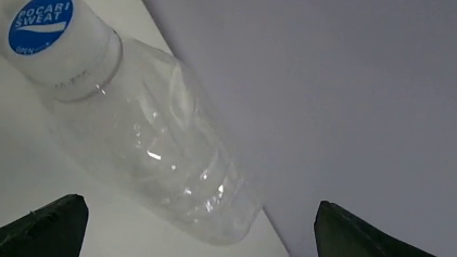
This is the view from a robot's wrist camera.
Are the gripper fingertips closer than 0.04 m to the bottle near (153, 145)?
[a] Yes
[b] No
b
